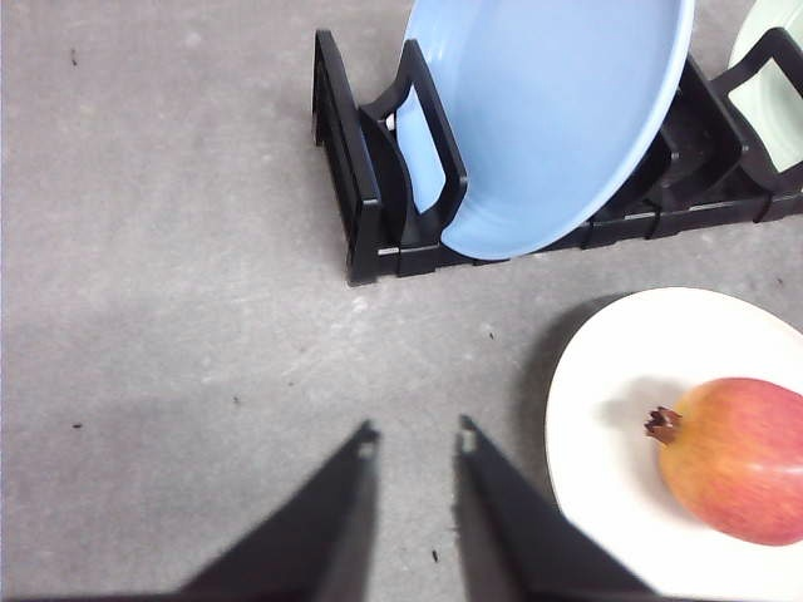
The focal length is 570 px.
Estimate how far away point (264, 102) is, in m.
0.390
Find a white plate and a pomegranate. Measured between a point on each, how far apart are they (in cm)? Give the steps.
White plate: pixel (771, 103), depth ≈ 42.2 cm
Pomegranate: pixel (732, 435), depth ≈ 26.1 cm
Offset across the image ≈ 23.8 cm
Depth offset = 42.2 - 26.1 = 16.1 cm
Total distance = √(offset across the image² + depth offset²) = √(23.8² + 16.1²) = 28.7 cm
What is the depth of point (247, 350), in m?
0.308
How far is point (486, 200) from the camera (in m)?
0.339
